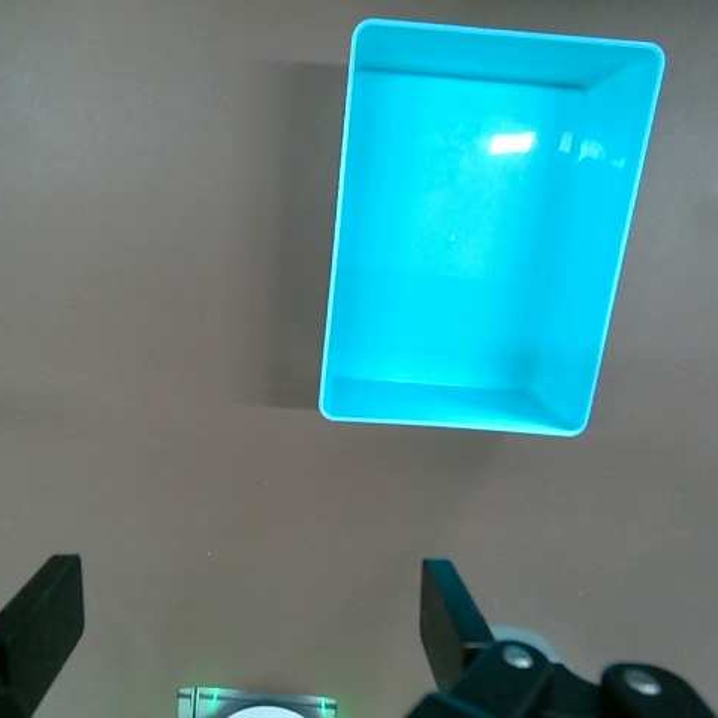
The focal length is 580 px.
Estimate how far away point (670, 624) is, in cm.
68.3
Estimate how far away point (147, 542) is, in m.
0.654
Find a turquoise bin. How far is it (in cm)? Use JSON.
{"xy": [495, 142], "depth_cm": 54.8}
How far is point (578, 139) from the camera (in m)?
0.539
